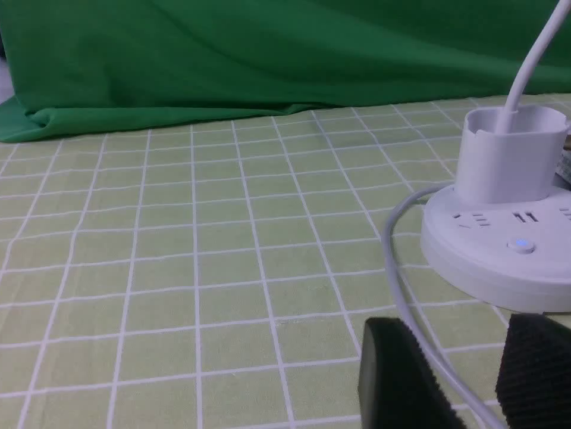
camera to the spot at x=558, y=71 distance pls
approximately 66.7 centimetres
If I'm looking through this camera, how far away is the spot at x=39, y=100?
approximately 61.0 centimetres
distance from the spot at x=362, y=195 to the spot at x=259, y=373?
approximately 21.6 centimetres
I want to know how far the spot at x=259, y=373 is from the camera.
approximately 30.5 centimetres
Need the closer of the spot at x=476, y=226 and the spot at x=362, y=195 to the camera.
the spot at x=476, y=226
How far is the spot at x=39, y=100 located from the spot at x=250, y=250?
approximately 36.5 centimetres
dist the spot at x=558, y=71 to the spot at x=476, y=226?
approximately 39.3 centimetres
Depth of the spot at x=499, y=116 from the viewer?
approximately 39.8 centimetres
